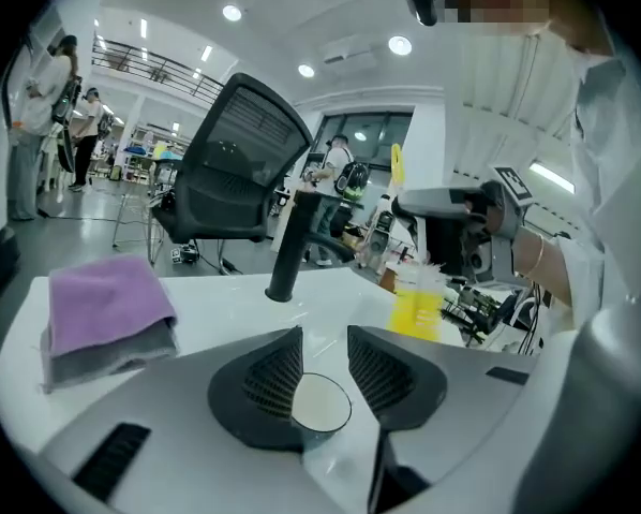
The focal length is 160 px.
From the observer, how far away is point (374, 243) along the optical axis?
7.973ft

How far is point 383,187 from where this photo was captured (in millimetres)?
3832

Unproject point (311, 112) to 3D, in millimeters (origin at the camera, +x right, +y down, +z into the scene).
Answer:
(-352, -5258, 4638)

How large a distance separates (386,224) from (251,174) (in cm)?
219.3

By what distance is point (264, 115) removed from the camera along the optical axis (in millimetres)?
434

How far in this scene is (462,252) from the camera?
16.5 centimetres

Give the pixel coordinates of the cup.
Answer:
(319,406)

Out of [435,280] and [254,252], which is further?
[254,252]

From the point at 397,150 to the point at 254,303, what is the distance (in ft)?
0.984

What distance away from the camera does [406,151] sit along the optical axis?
2.410m

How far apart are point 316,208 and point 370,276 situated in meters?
2.680

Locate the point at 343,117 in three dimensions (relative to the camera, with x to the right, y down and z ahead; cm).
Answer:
(76.1, -467.3, 433.3)

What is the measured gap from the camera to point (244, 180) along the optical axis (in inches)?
24.25

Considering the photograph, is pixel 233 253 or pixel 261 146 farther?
pixel 233 253

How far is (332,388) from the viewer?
15.1 centimetres

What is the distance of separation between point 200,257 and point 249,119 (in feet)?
3.571

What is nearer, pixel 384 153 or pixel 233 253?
pixel 233 253

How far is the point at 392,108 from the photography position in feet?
10.936
